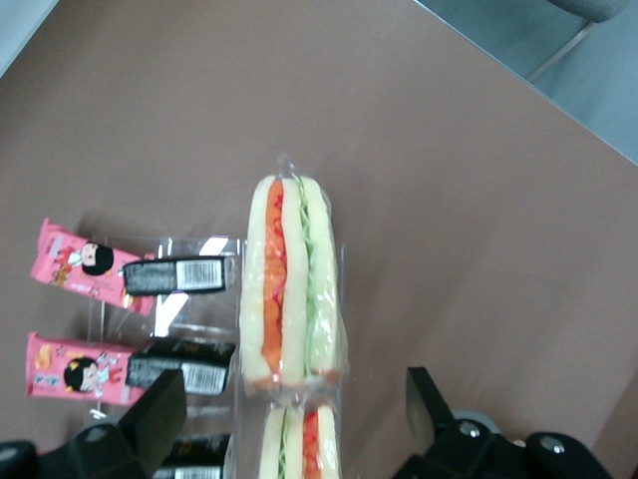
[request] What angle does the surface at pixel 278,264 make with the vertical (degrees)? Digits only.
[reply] 51
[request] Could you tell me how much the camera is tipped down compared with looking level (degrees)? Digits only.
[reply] 85
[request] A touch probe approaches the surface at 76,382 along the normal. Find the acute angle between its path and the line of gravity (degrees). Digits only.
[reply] 2
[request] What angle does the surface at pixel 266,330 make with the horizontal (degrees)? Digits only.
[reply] 14
